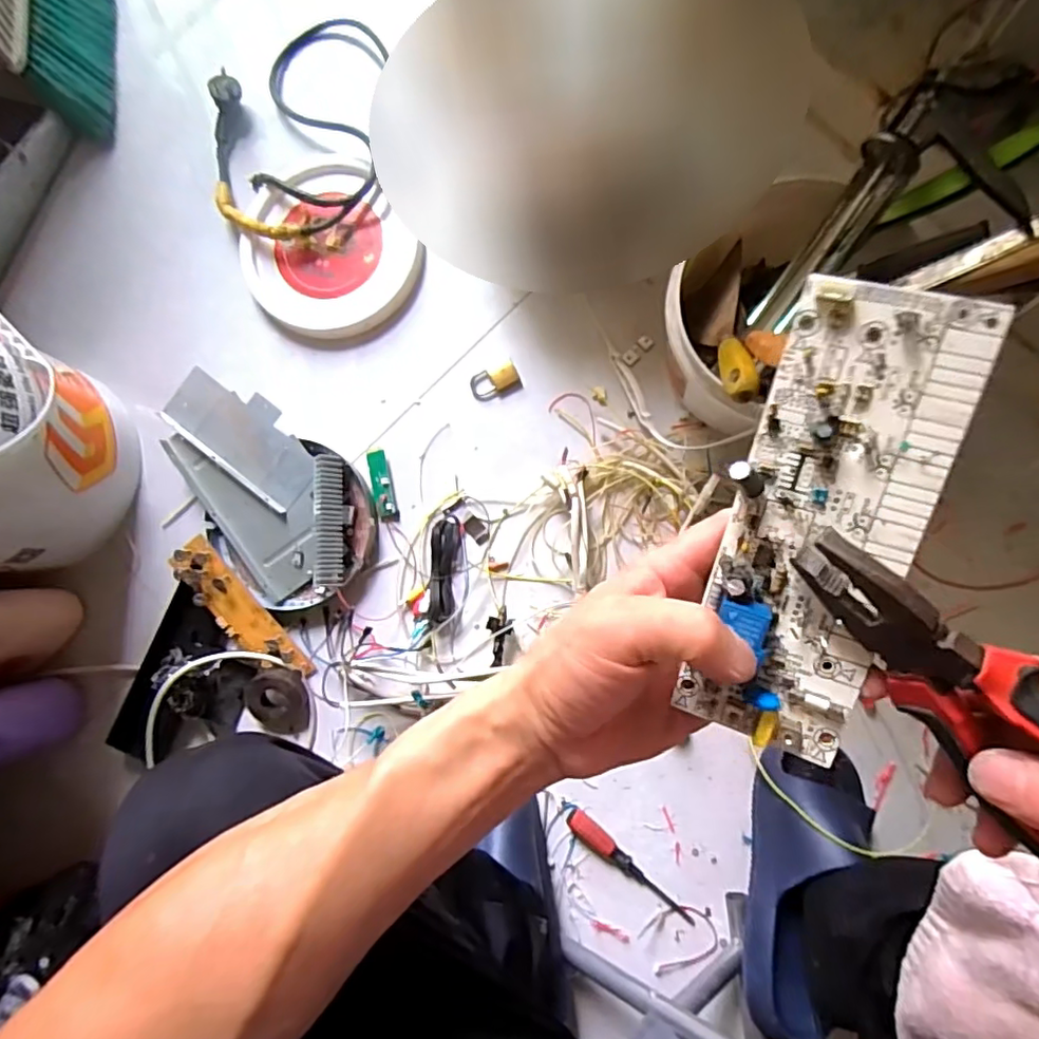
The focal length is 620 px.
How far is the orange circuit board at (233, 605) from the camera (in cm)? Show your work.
Edges: (189, 541), (306, 676)
Physical size ≈ 20.9 cm
Apparent size = √((306 − 189)² + (676 − 541)²) = 179 px
Depth = focal length × physical size / apparent size = 620 × 20.9 / 179 = 72.4 cm
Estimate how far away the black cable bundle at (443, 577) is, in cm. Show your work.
Edges: (445, 517), (441, 624)
Physical size ≈ 12.4 cm
Apparent size = √((445 − 441)² + (624 − 517)²) = 107 px
Depth = focal length × physical size / apparent size = 620 × 12.4 / 107 = 71.9 cm
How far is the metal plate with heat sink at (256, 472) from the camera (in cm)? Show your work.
Edges: (195, 367), (341, 586)
Physical size ≈ 31.5 cm
Apparent size = √((341 − 195)² + (586 − 367)²) = 263 px
Depth = focal length × physical size / apparent size = 620 × 31.5 / 263 = 74.3 cm
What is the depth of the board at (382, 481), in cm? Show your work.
Edges: (374, 450), (389, 522)
Physical size ≈ 8.9 cm
Apparent size = √((389 − 374)² + (522 − 450)²) = 74 px
Depth = focal length × physical size / apparent size = 620 × 8.9 / 74 = 74.6 cm
